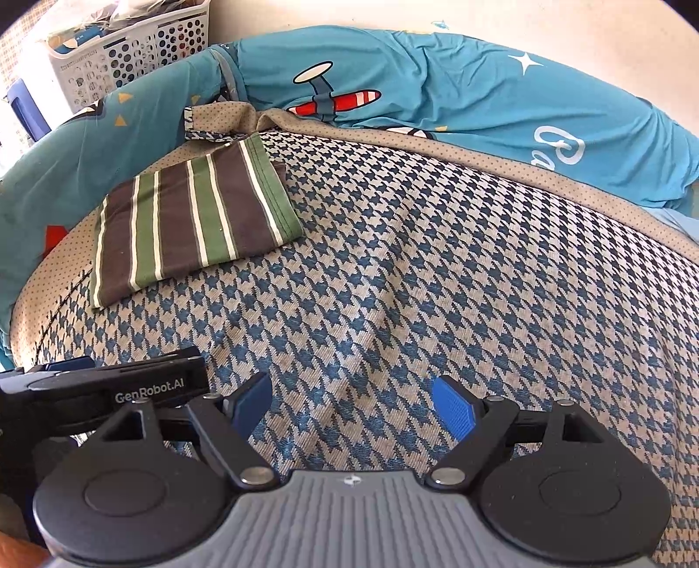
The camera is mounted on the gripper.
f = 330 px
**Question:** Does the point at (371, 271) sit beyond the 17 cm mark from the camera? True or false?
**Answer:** True.

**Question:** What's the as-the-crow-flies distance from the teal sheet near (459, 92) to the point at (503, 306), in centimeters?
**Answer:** 31.4

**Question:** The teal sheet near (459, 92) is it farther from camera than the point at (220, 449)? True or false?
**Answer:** True.

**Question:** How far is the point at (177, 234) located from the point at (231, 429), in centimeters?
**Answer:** 29.7

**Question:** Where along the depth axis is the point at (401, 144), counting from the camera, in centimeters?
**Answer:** 41.7

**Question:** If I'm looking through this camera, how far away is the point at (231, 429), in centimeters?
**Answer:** 7.3

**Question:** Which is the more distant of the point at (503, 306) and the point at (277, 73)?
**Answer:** point at (277, 73)

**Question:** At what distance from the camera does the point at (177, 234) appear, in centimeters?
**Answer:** 30.4

